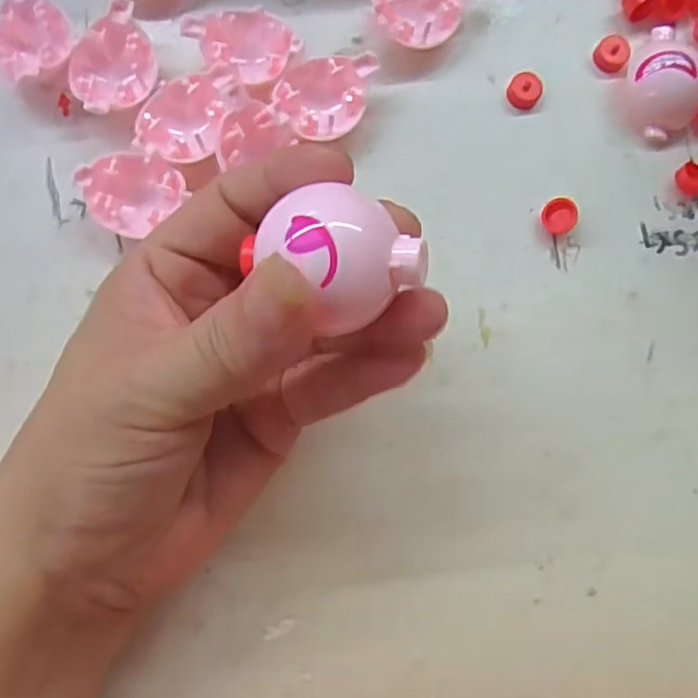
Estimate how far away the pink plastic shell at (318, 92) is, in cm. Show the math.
Endpoints: (271, 97), (366, 97)
Physical size: about 3.4 cm
Apparent size = 366 - 271 = 95 px
Focal length: about 610 px
Distance from the camera = focal length * physical size / apparent size = 610 * 3.4 / 95 = 21.8 cm
